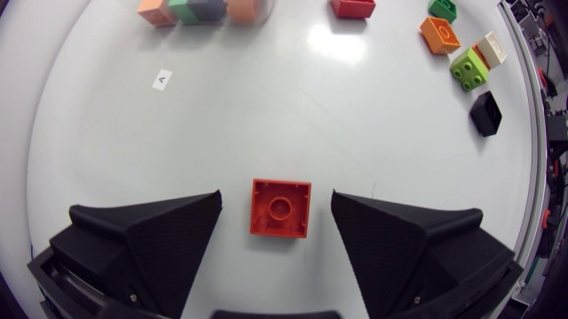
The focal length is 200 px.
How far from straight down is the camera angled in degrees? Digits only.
3

